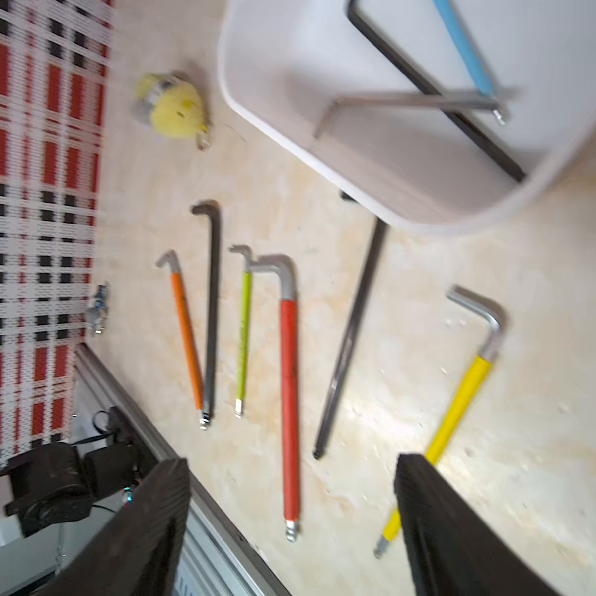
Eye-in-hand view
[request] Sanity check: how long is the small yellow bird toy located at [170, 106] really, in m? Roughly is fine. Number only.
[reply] 0.08
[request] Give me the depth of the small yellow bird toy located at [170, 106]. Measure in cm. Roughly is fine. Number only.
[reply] 35
